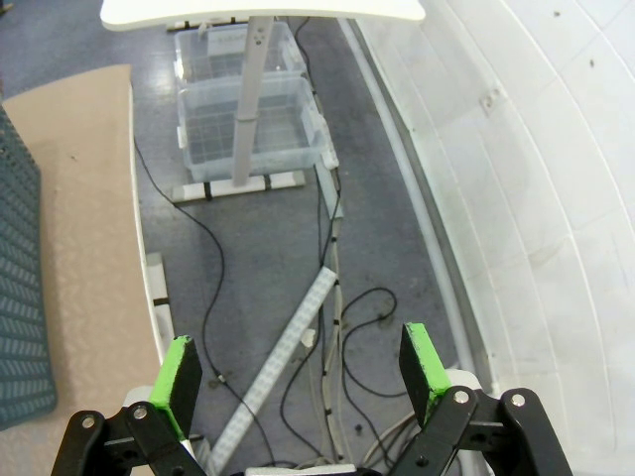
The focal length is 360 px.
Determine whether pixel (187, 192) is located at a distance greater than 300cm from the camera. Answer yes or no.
No.
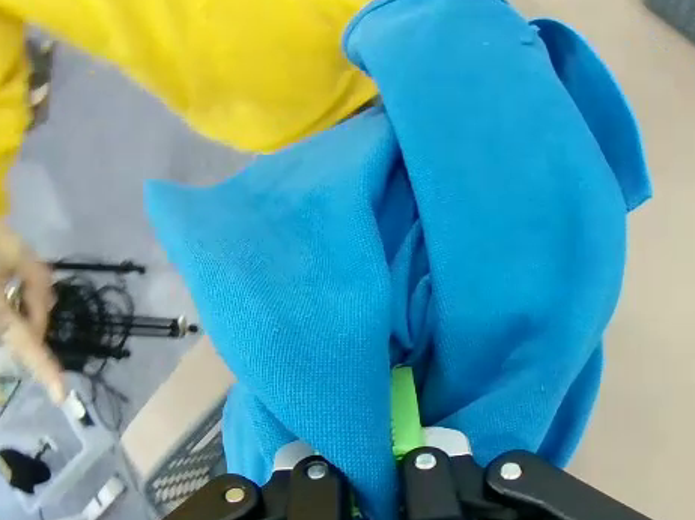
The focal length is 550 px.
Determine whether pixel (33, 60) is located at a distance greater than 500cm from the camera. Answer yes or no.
No.
